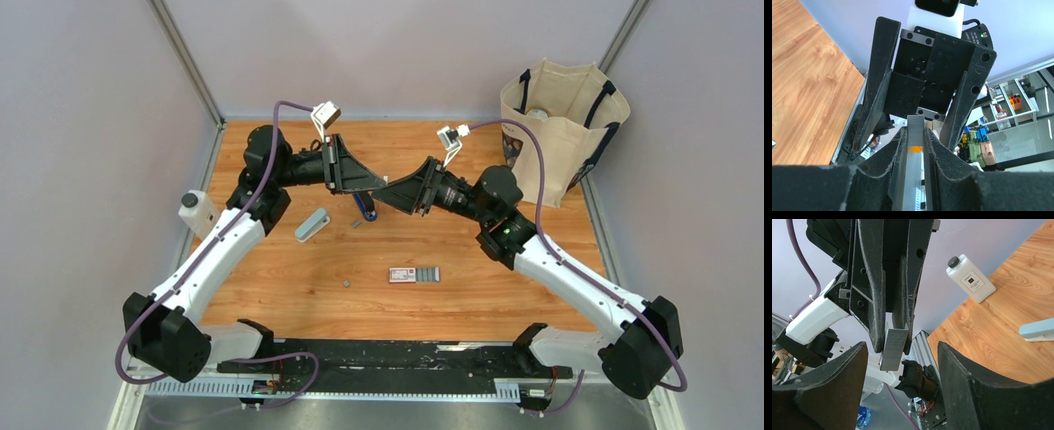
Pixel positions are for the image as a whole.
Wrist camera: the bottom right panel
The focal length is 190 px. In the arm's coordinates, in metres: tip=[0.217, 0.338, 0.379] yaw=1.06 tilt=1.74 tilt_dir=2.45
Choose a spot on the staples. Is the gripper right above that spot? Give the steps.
Staples: pixel (893, 347)
Spot straight below the gripper: (894, 346)
Gap right in the picture ≈ 0.015 m
Gap up in the picture ≈ -0.023 m
Picture right, in the arm's axes = (cos(yaw), sin(yaw)) = (cos(1.06), sin(1.06)) = (0.489, 0.872)
Picture up, in the arm's axes = (-sin(yaw), cos(yaw)) = (-0.872, 0.489)
Move = gap right · picture right + gap up · picture up = 0.015 · (0.489, 0.872) + (-0.023) · (-0.872, 0.489) = (0.027, 0.002) m
Goal = tip + move = (0.217, 0.338) + (0.027, 0.002) = (0.244, 0.340) m
Distance to move = √(0.027² + 0.002²) = 0.027 m
Lined up (within 0.02 m)? 0.027 ≥ 0.02, so no
